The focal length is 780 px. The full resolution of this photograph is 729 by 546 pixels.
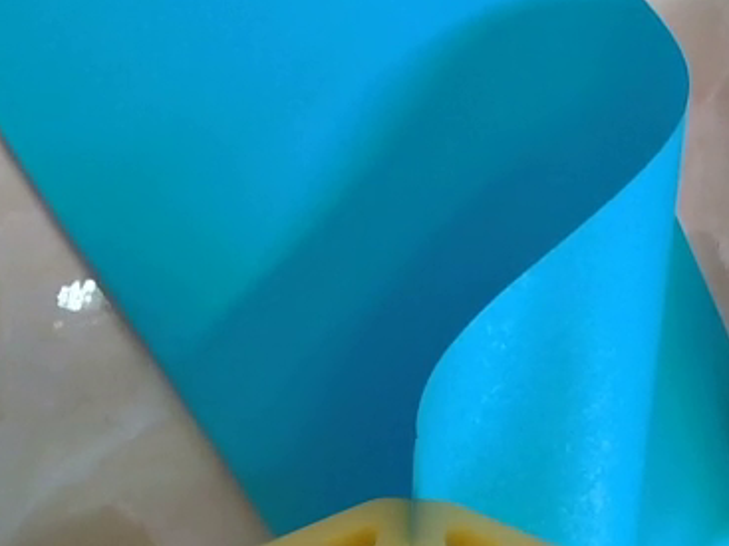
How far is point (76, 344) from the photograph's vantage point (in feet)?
0.312

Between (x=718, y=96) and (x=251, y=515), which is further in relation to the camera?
(x=718, y=96)

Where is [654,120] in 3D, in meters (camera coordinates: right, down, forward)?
(0.053, -0.028, 0.140)

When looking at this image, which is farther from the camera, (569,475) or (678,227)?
(678,227)

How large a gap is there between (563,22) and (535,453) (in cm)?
7.3

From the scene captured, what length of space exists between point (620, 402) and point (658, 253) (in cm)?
2.7

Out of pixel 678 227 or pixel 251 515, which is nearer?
pixel 251 515

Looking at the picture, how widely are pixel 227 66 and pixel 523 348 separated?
58 millimetres

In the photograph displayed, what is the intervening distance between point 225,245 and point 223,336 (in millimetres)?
12

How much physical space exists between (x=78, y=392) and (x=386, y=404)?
0.136ft

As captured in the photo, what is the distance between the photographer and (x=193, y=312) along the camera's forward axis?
10.1cm

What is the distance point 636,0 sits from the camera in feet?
0.461

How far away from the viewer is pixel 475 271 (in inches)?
4.75

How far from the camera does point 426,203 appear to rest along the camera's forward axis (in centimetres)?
11.7

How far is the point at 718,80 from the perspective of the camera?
15.5 centimetres

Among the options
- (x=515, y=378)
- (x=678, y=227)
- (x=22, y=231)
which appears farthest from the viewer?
(x=678, y=227)

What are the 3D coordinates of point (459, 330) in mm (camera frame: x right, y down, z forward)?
(15, 9, 119)

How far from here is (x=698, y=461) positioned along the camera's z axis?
0.142 meters

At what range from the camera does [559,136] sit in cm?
13.0

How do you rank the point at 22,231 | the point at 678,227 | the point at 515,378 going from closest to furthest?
the point at 22,231, the point at 515,378, the point at 678,227

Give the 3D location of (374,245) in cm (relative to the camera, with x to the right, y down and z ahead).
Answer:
(0.2, -0.4, 11.3)

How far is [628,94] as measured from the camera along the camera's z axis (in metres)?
0.138
